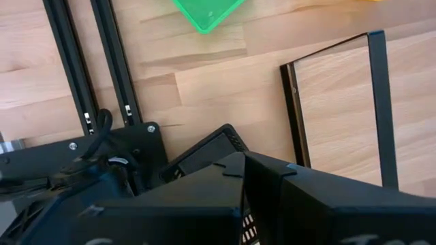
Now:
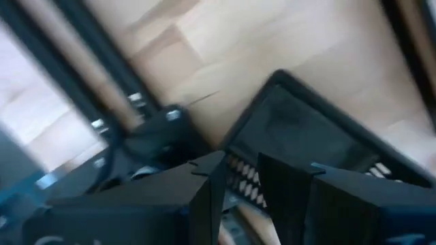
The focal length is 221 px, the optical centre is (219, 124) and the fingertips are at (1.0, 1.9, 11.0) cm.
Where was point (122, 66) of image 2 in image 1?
[128, 84]
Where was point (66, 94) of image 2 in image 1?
[72, 84]
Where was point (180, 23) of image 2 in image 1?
[177, 74]
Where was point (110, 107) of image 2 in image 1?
[102, 107]
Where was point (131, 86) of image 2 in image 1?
[128, 99]
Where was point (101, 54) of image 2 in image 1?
[116, 71]
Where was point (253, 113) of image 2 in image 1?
[200, 147]
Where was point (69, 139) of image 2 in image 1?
[44, 119]
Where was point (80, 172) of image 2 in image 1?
[47, 149]
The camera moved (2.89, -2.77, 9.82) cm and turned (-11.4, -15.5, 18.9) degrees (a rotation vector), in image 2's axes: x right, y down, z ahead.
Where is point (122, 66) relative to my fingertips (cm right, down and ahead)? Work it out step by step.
In image 1: (128, 84)
Lens distortion: small
Corrected for the turn = (128, 84) rotated by (11.4, 15.5, -18.9) degrees = (175, 64)
Shift in x = 175 - 122 = 53 px
Pixels from centre = 175 - 219 = -44 px
Depth = (focal length * move right - pixels from centre * move ahead) / shift = (221 * 2.89 - (-44) * 9.82) / 53 = (638.69 - (-432.08)) / 53 = 1070.77 / 53 = 20.2 cm
Right of the camera = (x - centre x) * depth / focal length = (122 - 219) * 20.2 / 221 = -8.9 cm
Down from the camera = (y - centre y) * depth / focal length = (66 - 124) * 20.2 / 221 = -5.3 cm
From the fingertips = (right, down, depth) - fingertips = (-8.9, -5.3, 20.2) - (1.0, 1.9, 11.0) = (-9.9, -7.2, 9.2) cm
Between the fingers? no
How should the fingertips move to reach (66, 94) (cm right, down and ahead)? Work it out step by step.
In image 1: (72, 84)
Lens distortion: small
Corrected for the turn = (72, 84) rotated by (11.4, 15.5, -18.9) degrees = (132, 82)
Shift in x = 132 - 66 = 66 px
Pixels from centre = 132 - 219 = -87 px
Depth = (focal length * move right - pixels from centre * move ahead) / shift = (221 * 2.89 - (-87) * 9.82) / 66 = (638.69 - (-854.34)) / 66 = 1493.03 / 66 = 22.6 cm
Right of the camera ~ -15.8 cm
Down from the camera ~ -3.0 cm
From the fingertips = (right, down, depth) - fingertips = (-15.8, -3.0, 22.6) - (1.0, 1.9, 11.0) = (-16.8, -4.9, 11.6) cm
Between the fingers? no
